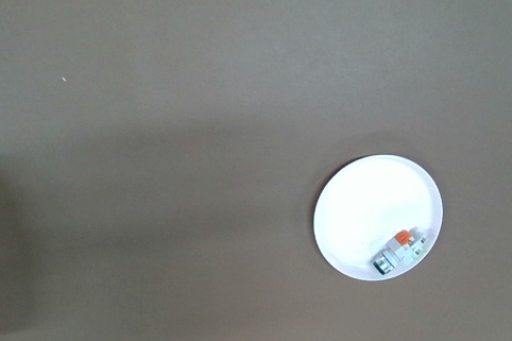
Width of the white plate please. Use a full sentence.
From the image, the width of the white plate is estimated at 7.4 inches.
